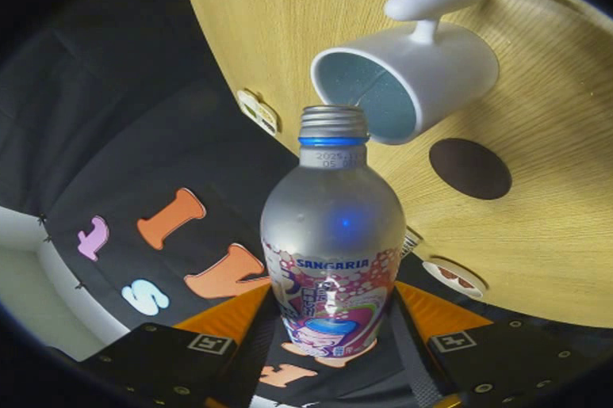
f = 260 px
Sliding the coaster at 469,168 over to the bottle would move it in the image in this vertical direction: down.
Which way the coaster at 469,168 moves to reach the bottle, left or right in the image: left.
the depth move for the coaster at 469,168 to reach the white cup, relative to the camera, is closer
Considering only the image's vertical axis, the way the coaster at 469,168 lies from the white cup is down.
The depth of the bottle relative to the coaster at 469,168, from the camera's perspective: closer.
In order to be centred horizontally, the white cup would have to be shifted to the left.
